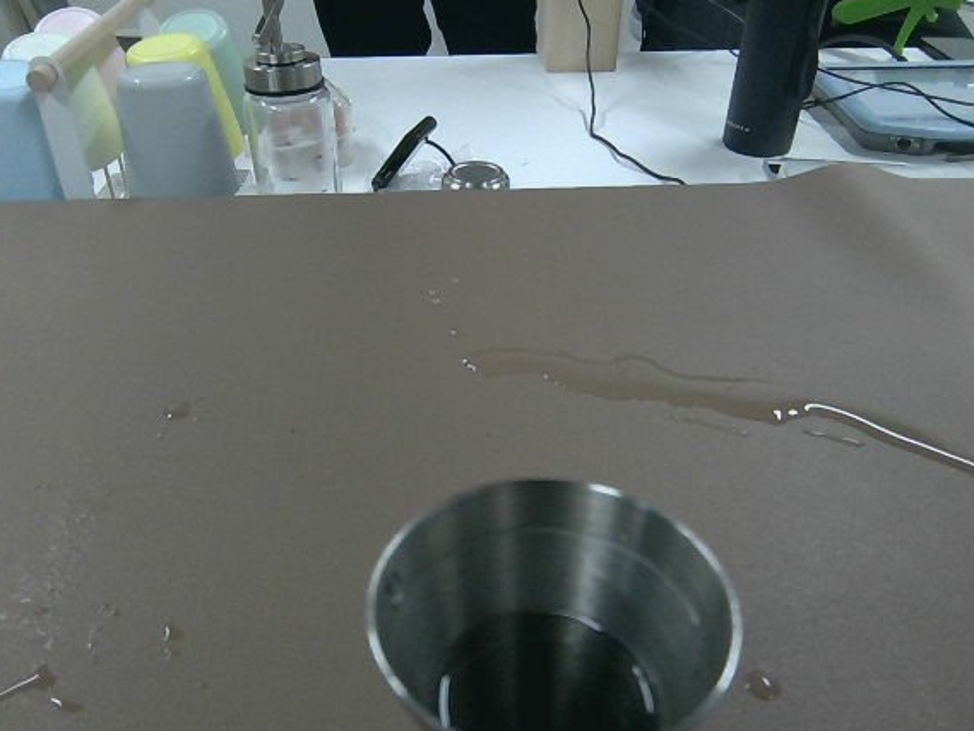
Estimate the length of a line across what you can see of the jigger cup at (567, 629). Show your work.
Actual size ≈ 7.6 cm
Endpoints: (368, 629), (740, 629)
Apparent size = 740 - 368 = 372 px
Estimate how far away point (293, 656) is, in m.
0.238
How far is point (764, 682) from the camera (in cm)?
23.2
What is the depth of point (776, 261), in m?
0.429
